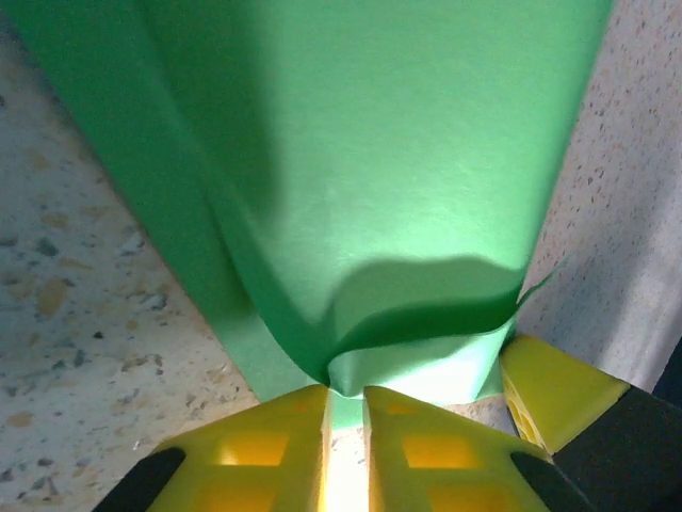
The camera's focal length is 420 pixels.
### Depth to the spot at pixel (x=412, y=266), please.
Close to 10.2 centimeters.

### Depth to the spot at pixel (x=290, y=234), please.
Close to 7.8 centimeters.

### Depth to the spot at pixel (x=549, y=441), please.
Close to 13.8 centimeters.

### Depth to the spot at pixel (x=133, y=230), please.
Close to 6.2 centimeters.

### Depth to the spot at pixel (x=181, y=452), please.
Close to 6.4 centimeters.

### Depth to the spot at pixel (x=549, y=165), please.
Close to 12.5 centimeters.

